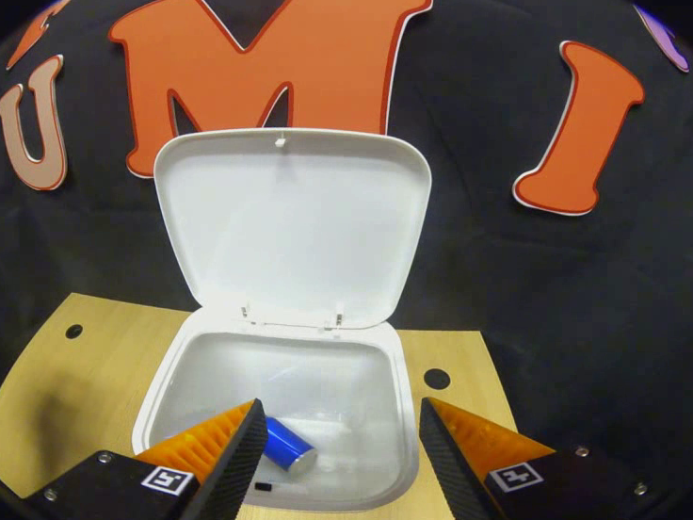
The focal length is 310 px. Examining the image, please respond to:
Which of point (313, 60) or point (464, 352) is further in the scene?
point (464, 352)

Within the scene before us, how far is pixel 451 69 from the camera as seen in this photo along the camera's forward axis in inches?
9.04

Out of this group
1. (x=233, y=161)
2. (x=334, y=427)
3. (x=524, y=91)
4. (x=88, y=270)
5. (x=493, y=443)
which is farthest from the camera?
(x=88, y=270)

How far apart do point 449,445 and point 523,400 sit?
0.732 m

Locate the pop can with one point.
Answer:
(287, 446)

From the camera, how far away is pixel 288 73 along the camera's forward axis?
0.777 feet

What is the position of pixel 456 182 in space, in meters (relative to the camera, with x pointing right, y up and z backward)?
(0.130, 0.106, -0.332)

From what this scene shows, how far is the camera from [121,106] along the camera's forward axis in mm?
242

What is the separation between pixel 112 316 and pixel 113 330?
0.162 ft

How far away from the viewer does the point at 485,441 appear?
88 mm

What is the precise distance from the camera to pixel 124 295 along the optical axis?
0.536 meters

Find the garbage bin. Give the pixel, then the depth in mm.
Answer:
[393, 373], 243 mm

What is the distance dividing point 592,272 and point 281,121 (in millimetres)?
590

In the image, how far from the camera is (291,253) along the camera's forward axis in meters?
0.228

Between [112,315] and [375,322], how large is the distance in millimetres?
635

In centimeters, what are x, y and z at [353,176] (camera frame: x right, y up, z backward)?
(0.5, 5.9, -18.3)

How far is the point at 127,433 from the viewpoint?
318 mm

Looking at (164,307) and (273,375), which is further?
(164,307)

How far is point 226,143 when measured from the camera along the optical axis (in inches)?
6.36
